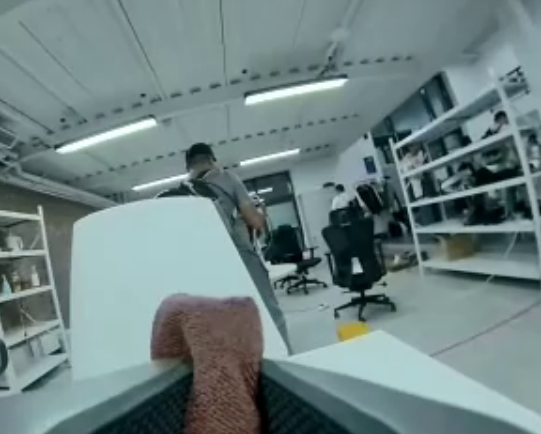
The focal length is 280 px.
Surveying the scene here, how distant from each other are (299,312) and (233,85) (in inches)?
114.35

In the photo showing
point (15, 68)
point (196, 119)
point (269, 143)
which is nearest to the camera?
point (15, 68)

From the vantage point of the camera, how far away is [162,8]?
180.3 centimetres

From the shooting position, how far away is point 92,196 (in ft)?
15.000

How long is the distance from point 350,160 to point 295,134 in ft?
4.638

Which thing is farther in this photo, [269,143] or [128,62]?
[269,143]

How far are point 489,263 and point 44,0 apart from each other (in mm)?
4511

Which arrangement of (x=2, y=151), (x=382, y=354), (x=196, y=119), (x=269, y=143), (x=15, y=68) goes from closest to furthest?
1. (x=382, y=354)
2. (x=15, y=68)
3. (x=2, y=151)
4. (x=196, y=119)
5. (x=269, y=143)

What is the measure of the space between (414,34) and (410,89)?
1219 mm

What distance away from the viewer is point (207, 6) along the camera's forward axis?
6.337ft

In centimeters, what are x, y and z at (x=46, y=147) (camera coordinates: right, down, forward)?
(-289.5, -93.4, 293.9)

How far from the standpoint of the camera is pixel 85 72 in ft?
7.194

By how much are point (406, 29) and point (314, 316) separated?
3.468 metres

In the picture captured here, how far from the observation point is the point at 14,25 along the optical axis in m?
1.334

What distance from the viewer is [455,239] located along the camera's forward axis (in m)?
3.350

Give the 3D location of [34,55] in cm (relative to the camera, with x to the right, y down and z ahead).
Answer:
(-195.3, -141.2, 170.9)

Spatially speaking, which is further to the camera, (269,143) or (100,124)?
(269,143)

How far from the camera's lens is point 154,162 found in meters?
4.921

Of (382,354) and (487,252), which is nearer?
(382,354)

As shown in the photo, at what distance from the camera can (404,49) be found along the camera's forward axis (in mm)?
3248

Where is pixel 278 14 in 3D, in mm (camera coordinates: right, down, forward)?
(124, -1813, 2238)

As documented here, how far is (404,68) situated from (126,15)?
342.2 cm

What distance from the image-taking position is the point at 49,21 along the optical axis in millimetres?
1475
